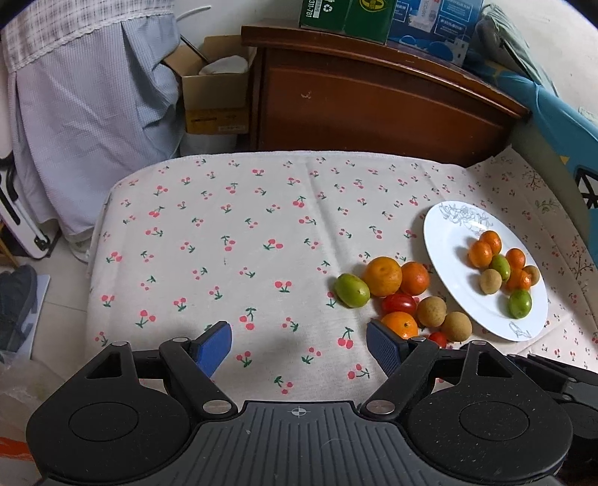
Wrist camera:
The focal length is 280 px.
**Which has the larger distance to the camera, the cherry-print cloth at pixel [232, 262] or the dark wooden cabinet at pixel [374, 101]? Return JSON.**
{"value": "dark wooden cabinet"}

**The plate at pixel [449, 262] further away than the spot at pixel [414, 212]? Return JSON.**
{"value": false}

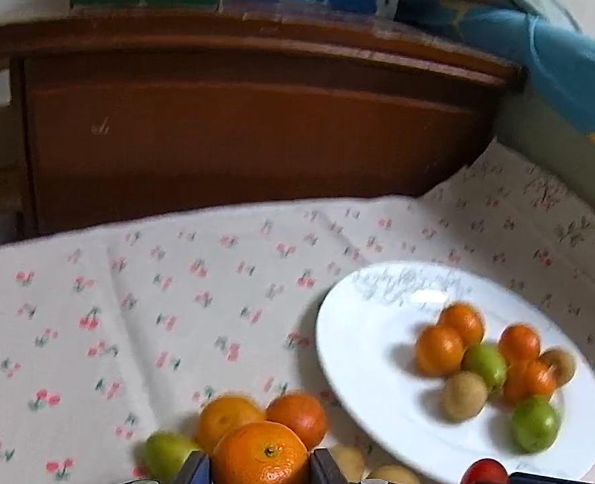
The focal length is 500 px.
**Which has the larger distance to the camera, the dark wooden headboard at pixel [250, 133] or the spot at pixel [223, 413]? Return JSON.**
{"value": "dark wooden headboard at pixel [250, 133]"}

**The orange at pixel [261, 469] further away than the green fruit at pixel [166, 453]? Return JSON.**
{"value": false}

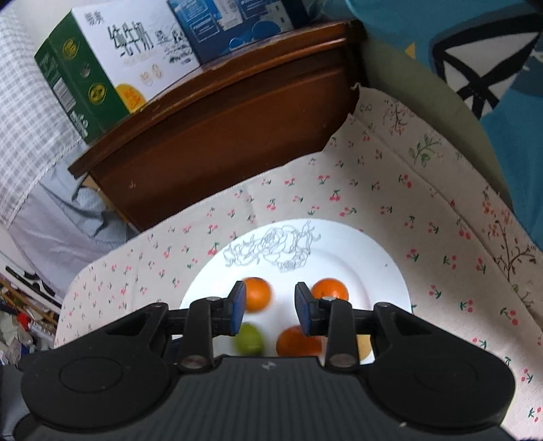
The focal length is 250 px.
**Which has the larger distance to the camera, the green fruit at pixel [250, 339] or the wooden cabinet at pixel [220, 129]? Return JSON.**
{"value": "wooden cabinet"}

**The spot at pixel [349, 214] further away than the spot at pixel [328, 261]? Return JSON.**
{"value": true}

